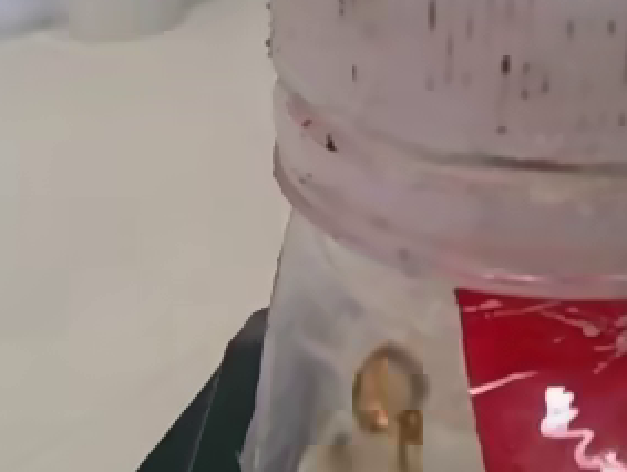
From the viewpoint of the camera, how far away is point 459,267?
60mm

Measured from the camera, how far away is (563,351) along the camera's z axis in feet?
0.192

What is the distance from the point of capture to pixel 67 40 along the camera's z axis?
1.892 ft

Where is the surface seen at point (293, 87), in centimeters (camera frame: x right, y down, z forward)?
(-0.1, -1.0, 6.2)

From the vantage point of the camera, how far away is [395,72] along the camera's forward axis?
57mm

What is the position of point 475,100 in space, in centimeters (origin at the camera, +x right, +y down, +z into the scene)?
(1.0, -0.9, 5.5)

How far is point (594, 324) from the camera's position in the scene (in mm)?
59

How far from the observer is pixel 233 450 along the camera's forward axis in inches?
2.70

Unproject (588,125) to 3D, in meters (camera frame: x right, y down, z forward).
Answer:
(0.018, -0.007, 0.054)

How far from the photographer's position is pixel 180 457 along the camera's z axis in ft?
0.230

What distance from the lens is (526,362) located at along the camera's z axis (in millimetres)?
59

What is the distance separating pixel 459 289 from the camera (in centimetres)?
6.1
